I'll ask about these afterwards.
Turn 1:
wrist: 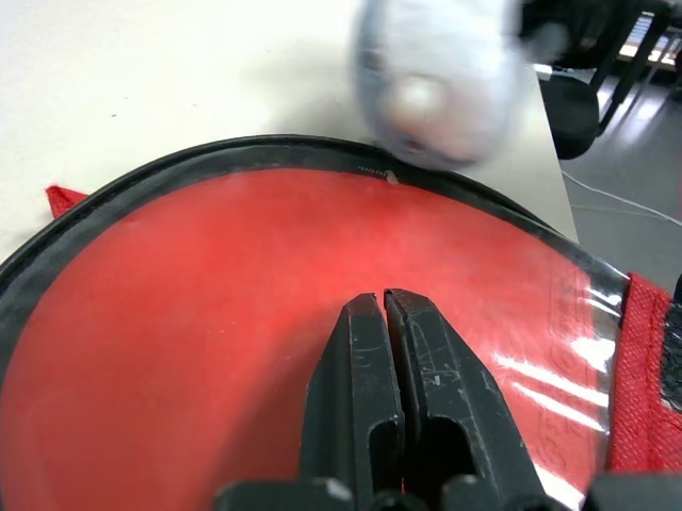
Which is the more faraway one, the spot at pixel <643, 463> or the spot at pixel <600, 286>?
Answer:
the spot at pixel <600, 286>
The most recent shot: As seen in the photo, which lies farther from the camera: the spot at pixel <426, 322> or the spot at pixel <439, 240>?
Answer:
the spot at pixel <439, 240>
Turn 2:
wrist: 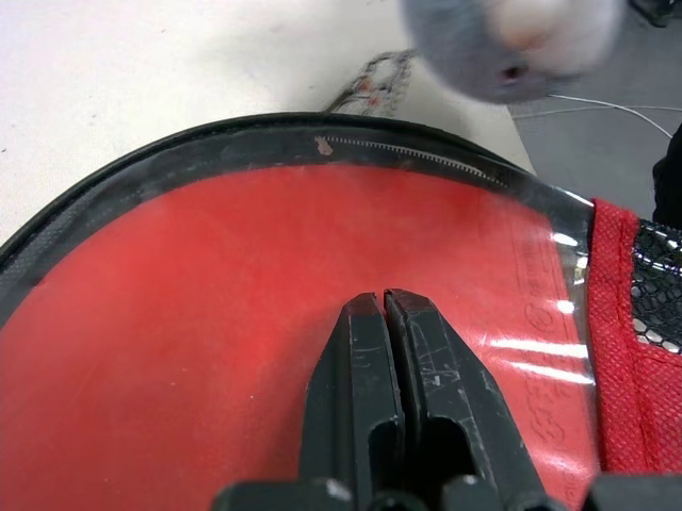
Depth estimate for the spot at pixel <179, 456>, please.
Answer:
8.8 cm
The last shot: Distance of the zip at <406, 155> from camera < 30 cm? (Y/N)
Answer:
Y
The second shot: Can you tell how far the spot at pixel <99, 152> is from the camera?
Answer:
15.8 cm
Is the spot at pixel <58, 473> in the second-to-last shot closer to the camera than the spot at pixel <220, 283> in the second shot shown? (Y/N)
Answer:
Y
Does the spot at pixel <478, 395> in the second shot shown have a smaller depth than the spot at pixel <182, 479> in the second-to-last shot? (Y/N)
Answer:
Y
